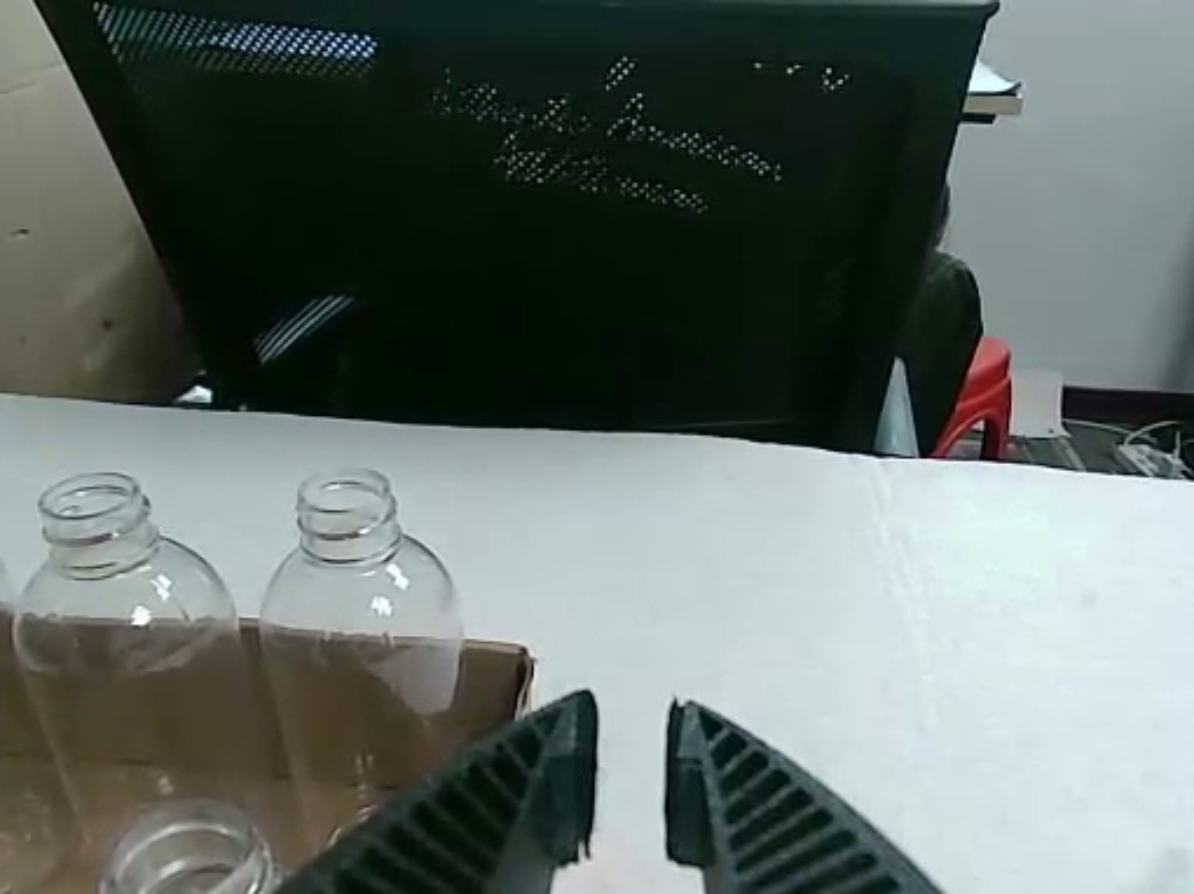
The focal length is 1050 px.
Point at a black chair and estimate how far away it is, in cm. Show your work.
Pixel: (520, 188)
Edges: (143, 225), (928, 225)
Size in the image = 928 - 143 = 785 px
Actual size: about 46.7 cm
Distance = focal length * actual size / size in the image = 1050 * 46.7 / 785 = 62.5 cm
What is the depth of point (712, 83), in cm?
50.5
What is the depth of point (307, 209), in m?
0.610
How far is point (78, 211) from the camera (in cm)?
134.7
